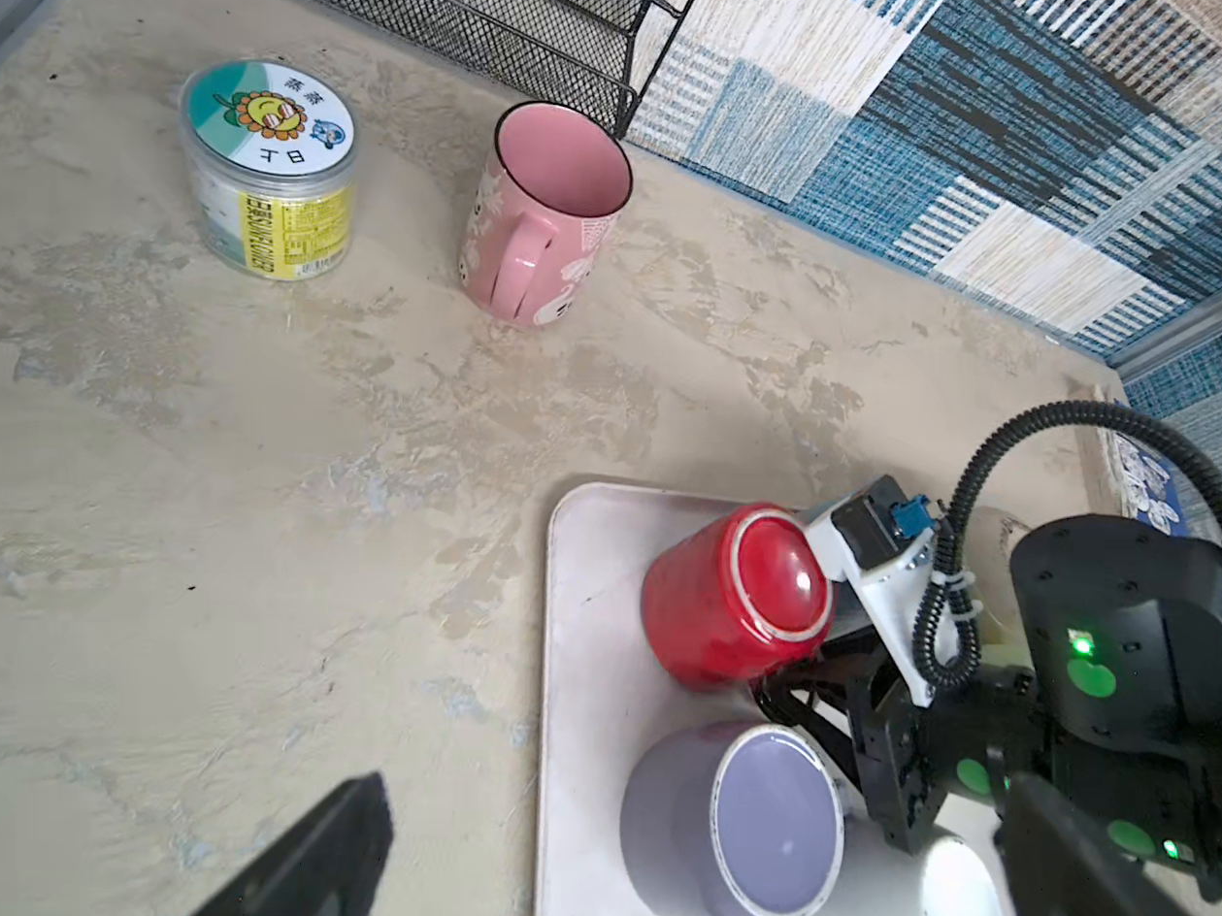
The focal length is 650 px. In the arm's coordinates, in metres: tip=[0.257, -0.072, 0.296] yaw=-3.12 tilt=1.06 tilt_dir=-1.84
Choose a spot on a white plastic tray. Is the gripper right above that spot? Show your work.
White plastic tray: pixel (618, 702)
Where the gripper would land: (414, 774)
Error right in the image ≈ 0.105 m
Error up in the image ≈ 0.033 m
Image right, in the arm's axes = (cos(yaw), sin(yaw)) = (cos(-3.12), sin(-3.12)) = (-1.000, -0.022)
Image up, in the arm's axes = (-sin(yaw), cos(yaw)) = (0.022, -1.000)
Move = error right · image right + error up · image up = 0.105 · (-1.000, -0.022) + 0.033 · (0.022, -1.000) = (-0.104, -0.035) m
New position = tip + move = (0.257, -0.072) + (-0.104, -0.035) = (0.153, -0.107) m
Distance to move = √((-0.104)² + (-0.035)²) = 0.110 m
Lined up (within 0.02 m)? 0.110 ≥ 0.02, so no
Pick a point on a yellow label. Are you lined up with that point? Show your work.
Yellow label: pixel (295, 233)
Where the gripper would land: (414, 774)
Error right in the image ≈ -0.115 m
Error up in the image ≈ 0.250 m
Image right, in the arm's axes = (cos(yaw), sin(yaw)) = (cos(-3.12), sin(-3.12)) = (-1.000, -0.022)
Image up, in the arm's axes = (-sin(yaw), cos(yaw)) = (0.022, -1.000)
Move = error right · image right + error up · image up = -0.115 · (-1.000, -0.022) + 0.250 · (0.022, -1.000) = (0.121, -0.247) m
New position = tip + move = (0.257, -0.072) + (0.121, -0.247) = (0.378, -0.319) m
Distance to move = √(0.121² + (-0.247)²) = 0.275 m
Lined up (within 0.02 m)? 0.275 ≥ 0.02, so no
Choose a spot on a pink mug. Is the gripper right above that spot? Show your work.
Pink mug: pixel (560, 180)
Where the gripper would land: (414, 774)
Error right in the image ≈ 0.024 m
Error up in the image ≈ 0.331 m
Image right, in the arm's axes = (cos(yaw), sin(yaw)) = (cos(-3.12), sin(-3.12)) = (-1.000, -0.022)
Image up, in the arm's axes = (-sin(yaw), cos(yaw)) = (0.022, -1.000)
Move = error right · image right + error up · image up = 0.024 · (-1.000, -0.022) + 0.331 · (0.022, -1.000) = (-0.017, -0.332) m
New position = tip + move = (0.257, -0.072) + (-0.017, -0.332) = (0.240, -0.404) m
Distance to move = √((-0.017)² + (-0.332)²) = 0.332 m
Lined up (within 0.02 m)? 0.332 ≥ 0.02, so no
